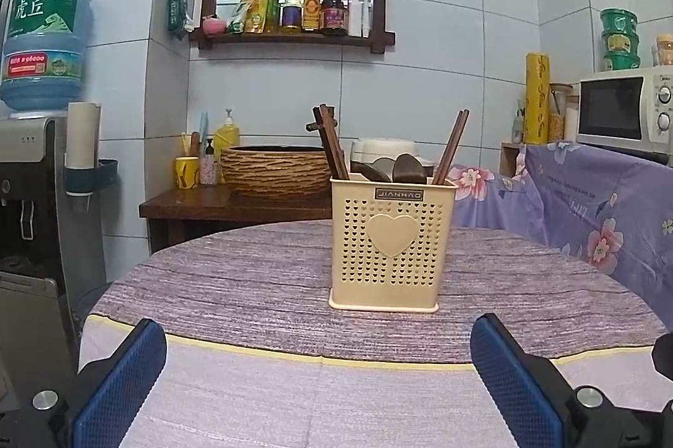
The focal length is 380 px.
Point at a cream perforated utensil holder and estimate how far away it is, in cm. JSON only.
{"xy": [392, 243], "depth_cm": 41.9}
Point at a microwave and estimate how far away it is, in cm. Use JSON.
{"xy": [633, 104], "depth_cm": 78.4}
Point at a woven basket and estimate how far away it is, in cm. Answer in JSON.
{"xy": [277, 166], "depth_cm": 101.4}
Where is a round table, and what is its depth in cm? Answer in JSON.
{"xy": [317, 444], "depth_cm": 23.1}
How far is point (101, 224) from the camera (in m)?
1.054
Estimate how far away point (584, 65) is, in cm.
108.7
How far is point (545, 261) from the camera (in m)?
0.586
